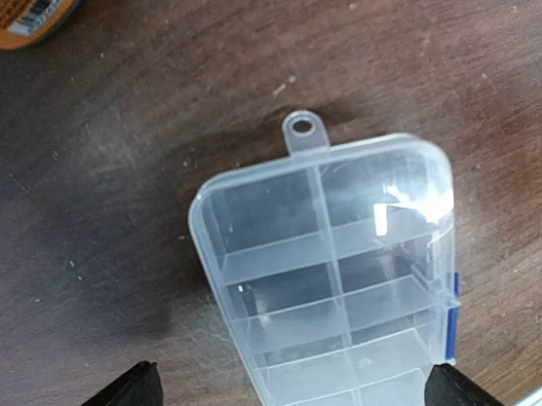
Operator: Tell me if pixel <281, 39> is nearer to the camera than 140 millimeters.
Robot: yes
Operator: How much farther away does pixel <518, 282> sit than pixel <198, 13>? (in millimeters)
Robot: 29 millimeters
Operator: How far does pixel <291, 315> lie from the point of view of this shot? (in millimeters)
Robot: 103 millimeters
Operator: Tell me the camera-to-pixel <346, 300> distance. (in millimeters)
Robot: 102 millimeters
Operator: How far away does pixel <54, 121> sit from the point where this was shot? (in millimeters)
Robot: 88 millimeters
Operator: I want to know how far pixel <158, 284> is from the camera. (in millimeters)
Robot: 104 millimeters
